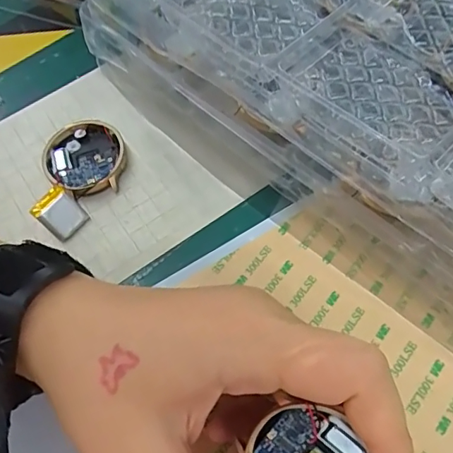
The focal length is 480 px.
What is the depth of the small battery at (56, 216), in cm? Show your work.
Edge pixels: (42, 196), (77, 230)
True size: about 2.5 cm
Size in pixels = sqrt((77 - 42)^2 + (230 - 196)^2) = 49 px
Depth = focal length * true size / size in pixels = 480 * 2.5 / 49 = 24.5 cm
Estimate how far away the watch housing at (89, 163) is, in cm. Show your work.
Edge pixels: (41, 158), (126, 158)
True size: about 4.6 cm
Size in pixels = 126 - 41 = 85 px
Depth = focal length * true size / size in pixels = 480 * 4.6 / 85 = 26.0 cm
